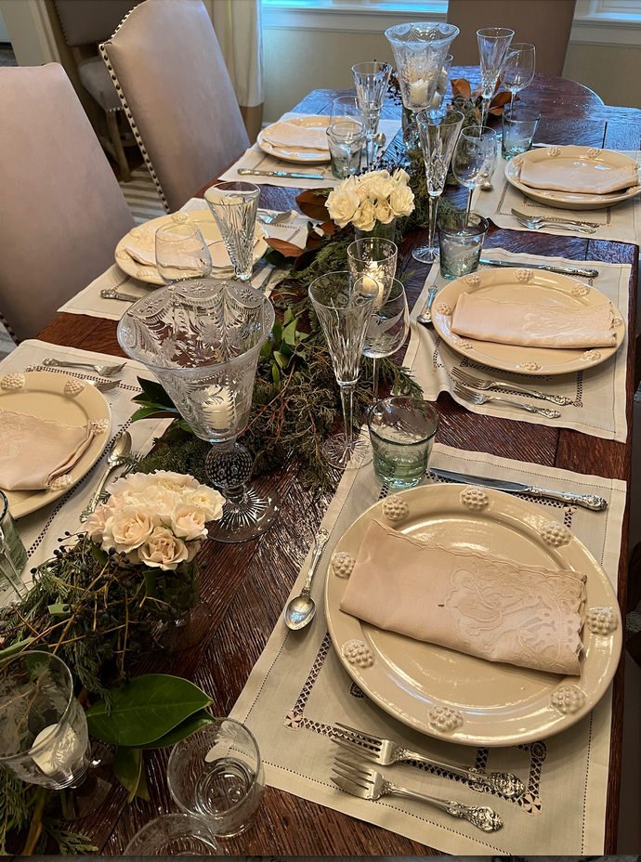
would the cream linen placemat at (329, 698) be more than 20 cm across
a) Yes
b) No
a) Yes
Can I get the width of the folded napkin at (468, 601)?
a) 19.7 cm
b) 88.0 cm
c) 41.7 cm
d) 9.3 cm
d) 9.3 cm
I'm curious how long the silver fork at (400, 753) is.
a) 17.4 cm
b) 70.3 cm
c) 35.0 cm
a) 17.4 cm
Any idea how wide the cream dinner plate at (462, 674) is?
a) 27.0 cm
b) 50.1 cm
a) 27.0 cm
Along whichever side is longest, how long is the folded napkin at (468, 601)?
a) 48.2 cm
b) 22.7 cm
b) 22.7 cm
